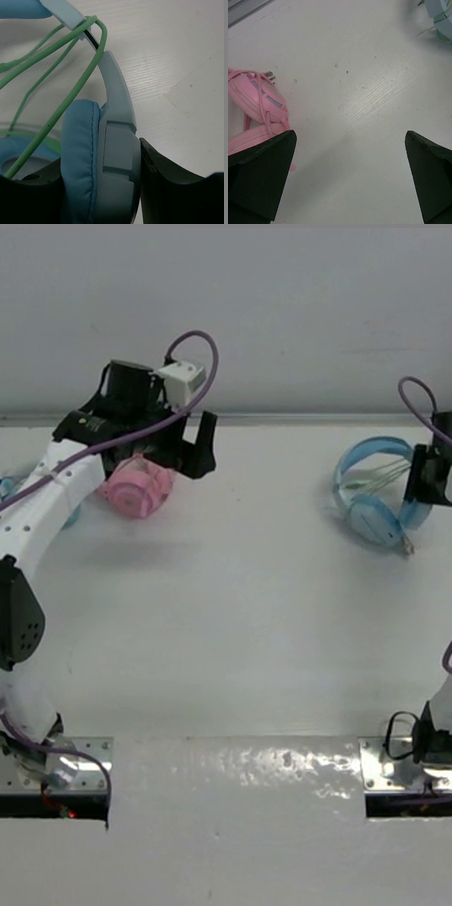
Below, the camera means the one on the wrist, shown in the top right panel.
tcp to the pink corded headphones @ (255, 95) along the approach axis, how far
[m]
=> 0.105 m or so.
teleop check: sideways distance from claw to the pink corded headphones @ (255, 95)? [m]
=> Roughly 0.141 m left.
